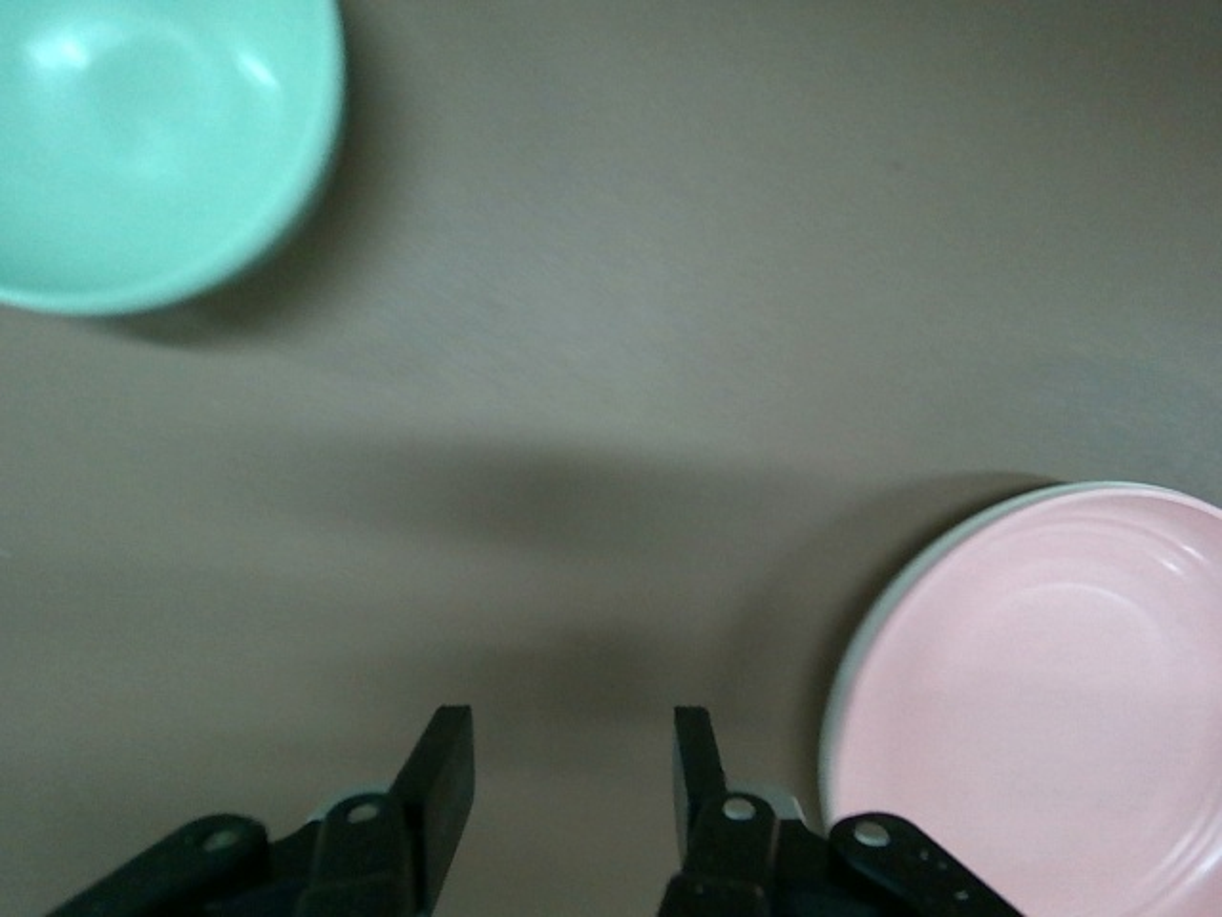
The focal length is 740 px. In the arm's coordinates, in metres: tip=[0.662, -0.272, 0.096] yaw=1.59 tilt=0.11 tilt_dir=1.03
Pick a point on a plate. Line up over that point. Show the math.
Plate: at (1024, 707)
Going straight down, the gripper lands at: (560, 598)
Offset right in the picture: about 0.174 m
Offset up in the picture: about -0.050 m
Picture right, in the arm's axes = (cos(yaw), sin(yaw)) = (cos(1.59), sin(1.59)) = (-0.019, 1.000)
Picture up, in the arm's axes = (-sin(yaw), cos(yaw)) = (-1.000, -0.019)
Move = offset right * picture right + offset up * picture up = 0.174 * (-0.019, 1.000) + (-0.050) * (-1.000, -0.019) = (0.047, 0.175) m
Target = tip + move = (0.662, -0.272) + (0.047, 0.175) = (0.709, -0.097) m
Distance to move = sqrt(0.047^2 + 0.175^2) = 0.181 m
Lined up to begin with (within 0.02 m)? 0.181 >= 0.02, so no
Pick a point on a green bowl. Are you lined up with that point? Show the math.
Green bowl: at (172, 125)
Going straight down, the gripper lands at: (560, 598)
Offset right in the picture: about -0.114 m
Offset up in the picture: about 0.159 m
Picture right, in the arm's axes = (cos(yaw), sin(yaw)) = (cos(1.59), sin(1.59)) = (-0.019, 1.000)
Picture up, in the arm's axes = (-sin(yaw), cos(yaw)) = (-1.000, -0.019)
Move = offset right * picture right + offset up * picture up = -0.114 * (-0.019, 1.000) + 0.159 * (-1.000, -0.019) = (-0.157, -0.117) m
Target = tip + move = (0.662, -0.272) + (-0.157, -0.117) = (0.505, -0.389) m
Distance to move = sqrt((-0.157)^2 + (-0.117)^2) = 0.196 m
Lined up (within 0.02 m)? 0.196 >= 0.02, so no
